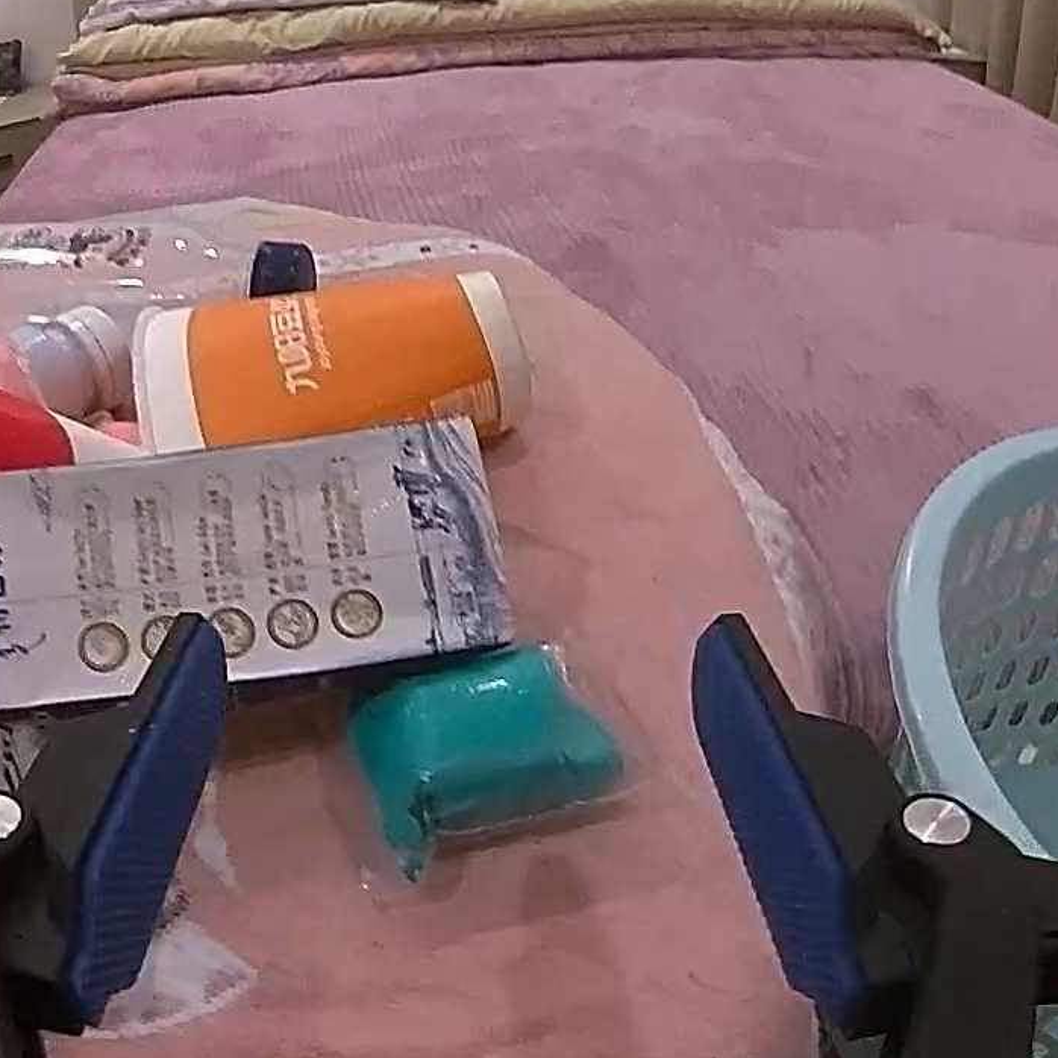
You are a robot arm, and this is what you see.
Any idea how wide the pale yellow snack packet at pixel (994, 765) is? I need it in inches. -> There isn't a pale yellow snack packet in this view.
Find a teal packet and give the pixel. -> (481, 758)
